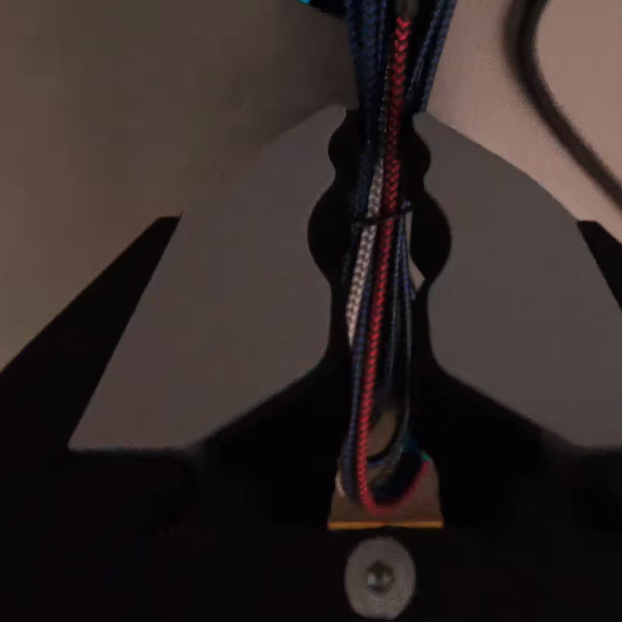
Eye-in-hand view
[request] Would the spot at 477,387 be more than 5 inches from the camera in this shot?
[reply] no
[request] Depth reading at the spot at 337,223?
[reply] ~4.0 inches
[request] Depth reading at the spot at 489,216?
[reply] ~3.6 inches
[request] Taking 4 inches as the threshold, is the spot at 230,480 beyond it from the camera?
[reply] no
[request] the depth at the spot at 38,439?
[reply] ~2.9 inches
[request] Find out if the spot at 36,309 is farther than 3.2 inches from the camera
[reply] yes
